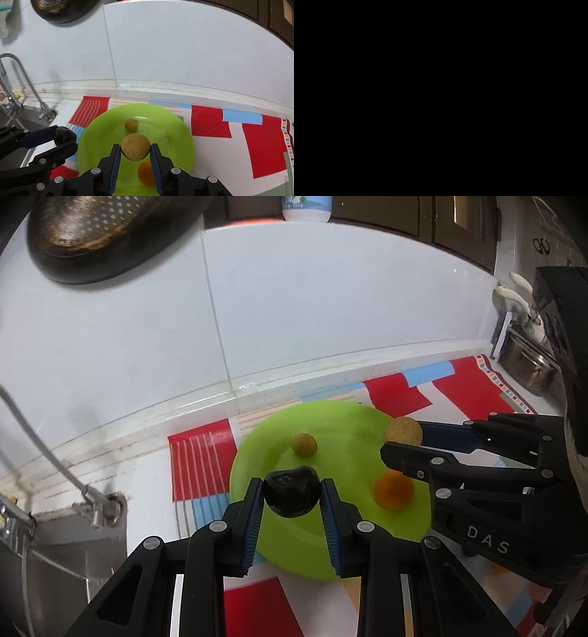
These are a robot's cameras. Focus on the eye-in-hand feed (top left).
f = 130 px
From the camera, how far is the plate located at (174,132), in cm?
23.5

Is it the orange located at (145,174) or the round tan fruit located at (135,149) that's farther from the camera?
orange

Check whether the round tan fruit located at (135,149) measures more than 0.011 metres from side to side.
yes

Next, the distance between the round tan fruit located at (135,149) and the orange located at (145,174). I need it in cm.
8.1

